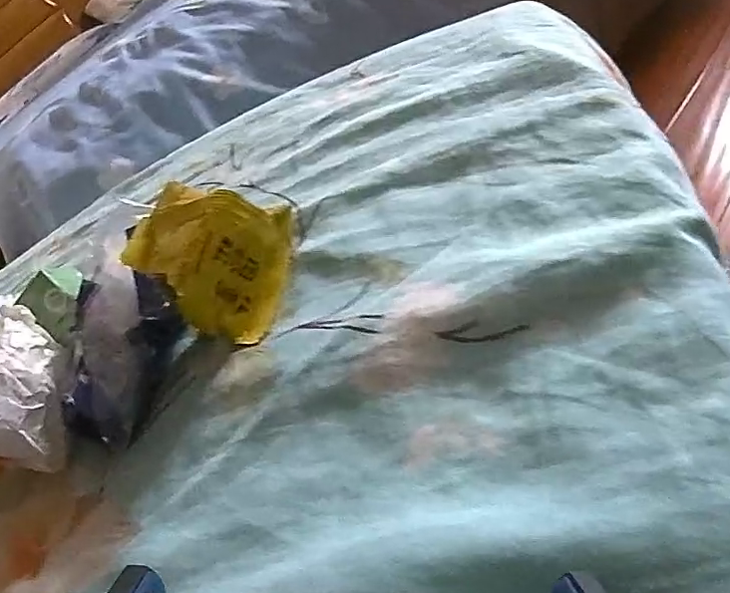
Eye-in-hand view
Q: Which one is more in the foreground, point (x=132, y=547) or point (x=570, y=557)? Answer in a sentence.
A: I'd say point (x=570, y=557).
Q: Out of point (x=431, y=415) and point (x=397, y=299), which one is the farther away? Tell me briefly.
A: Looks like point (x=397, y=299).
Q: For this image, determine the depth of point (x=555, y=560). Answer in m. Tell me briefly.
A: Roughly 0.117 metres.
